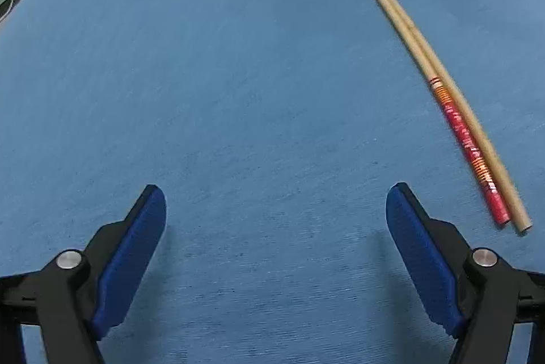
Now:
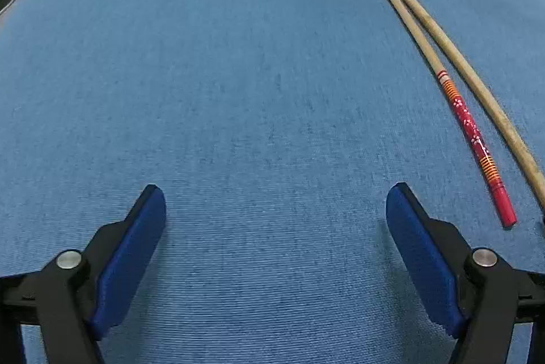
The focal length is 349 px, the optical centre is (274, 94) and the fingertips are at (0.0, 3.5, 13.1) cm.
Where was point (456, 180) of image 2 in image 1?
[449, 184]
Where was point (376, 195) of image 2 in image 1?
[369, 198]
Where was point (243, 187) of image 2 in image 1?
[231, 193]
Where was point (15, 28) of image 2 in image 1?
[9, 40]
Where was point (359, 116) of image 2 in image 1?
[351, 121]
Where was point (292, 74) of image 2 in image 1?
[281, 82]
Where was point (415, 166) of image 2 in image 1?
[409, 170]
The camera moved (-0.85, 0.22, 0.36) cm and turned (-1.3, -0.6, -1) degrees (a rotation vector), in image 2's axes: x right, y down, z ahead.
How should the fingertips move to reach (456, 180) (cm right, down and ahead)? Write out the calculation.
Match in image 1: (449, 184)
Lens distortion: too large to triangulate
Estimated depth ≈ 13.3 cm
Right of the camera ≈ 7.9 cm
Down from the camera ≈ 3.8 cm
From the fingertips = (right, down, depth) − fingertips = (7.9, 3.8, 13.3) − (0.0, 3.5, 13.1) = (7.9, 0.3, 0.2) cm
Between the fingers? no
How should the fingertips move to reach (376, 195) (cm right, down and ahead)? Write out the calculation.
Match in image 1: (369, 198)
Lens distortion: too large to triangulate
Estimated depth ≈ 12.9 cm
Right of the camera ≈ 4.0 cm
Down from the camera ≈ 4.0 cm
From the fingertips = (right, down, depth) − fingertips = (4.0, 4.0, 12.9) − (0.0, 3.5, 13.1) = (4.0, 0.5, -0.2) cm
Between the fingers? maybe
